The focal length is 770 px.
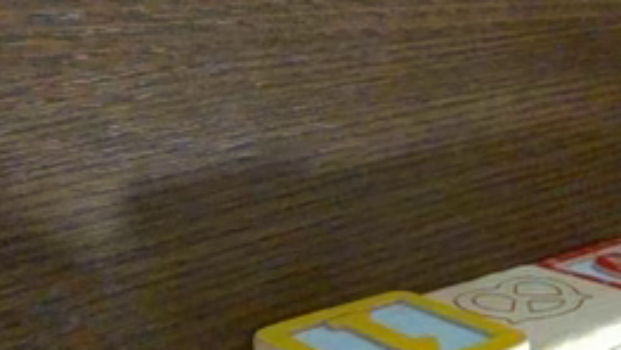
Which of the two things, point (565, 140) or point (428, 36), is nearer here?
point (428, 36)

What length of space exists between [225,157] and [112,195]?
1.7 centimetres

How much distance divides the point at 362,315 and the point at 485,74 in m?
0.050

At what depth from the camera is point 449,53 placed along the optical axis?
0.432ft

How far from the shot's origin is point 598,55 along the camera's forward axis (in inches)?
6.07

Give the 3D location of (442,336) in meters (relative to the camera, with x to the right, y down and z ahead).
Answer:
(0.019, 0.023, 0.108)

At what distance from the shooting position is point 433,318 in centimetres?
11.4

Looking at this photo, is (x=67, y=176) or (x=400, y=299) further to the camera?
(x=400, y=299)

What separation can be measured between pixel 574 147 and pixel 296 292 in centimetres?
6.9

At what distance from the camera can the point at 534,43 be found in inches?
5.65

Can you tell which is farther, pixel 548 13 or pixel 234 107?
pixel 548 13

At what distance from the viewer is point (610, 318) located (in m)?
0.116

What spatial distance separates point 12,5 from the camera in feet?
0.305

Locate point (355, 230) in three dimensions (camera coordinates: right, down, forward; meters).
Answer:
(0.007, 0.009, 0.125)

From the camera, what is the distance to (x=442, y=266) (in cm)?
13.6

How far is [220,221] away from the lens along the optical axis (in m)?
0.111

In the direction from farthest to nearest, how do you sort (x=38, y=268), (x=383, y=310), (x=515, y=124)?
1. (x=515, y=124)
2. (x=383, y=310)
3. (x=38, y=268)

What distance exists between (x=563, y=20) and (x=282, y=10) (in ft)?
0.205

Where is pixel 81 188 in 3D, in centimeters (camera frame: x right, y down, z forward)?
(-2.9, 0.2, 9.9)

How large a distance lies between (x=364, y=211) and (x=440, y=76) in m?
0.027

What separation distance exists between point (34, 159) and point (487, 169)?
0.080 metres

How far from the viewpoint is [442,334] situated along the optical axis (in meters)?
0.108

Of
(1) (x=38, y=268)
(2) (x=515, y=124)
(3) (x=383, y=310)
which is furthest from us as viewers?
(2) (x=515, y=124)
